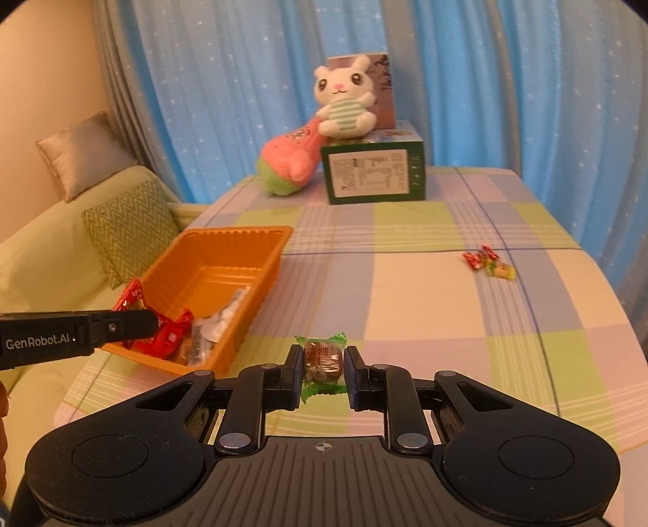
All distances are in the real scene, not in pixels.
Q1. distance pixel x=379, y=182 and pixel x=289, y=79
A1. That's roughly 22.4 inches.

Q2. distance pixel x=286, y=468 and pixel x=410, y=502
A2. That's roughly 0.9 inches.

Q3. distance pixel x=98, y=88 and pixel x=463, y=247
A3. That's roughly 74.8 inches.

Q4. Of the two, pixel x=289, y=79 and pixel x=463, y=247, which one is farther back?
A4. It would be pixel x=289, y=79.

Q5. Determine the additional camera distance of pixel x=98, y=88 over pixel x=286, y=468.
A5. Looks like 40.4 inches.

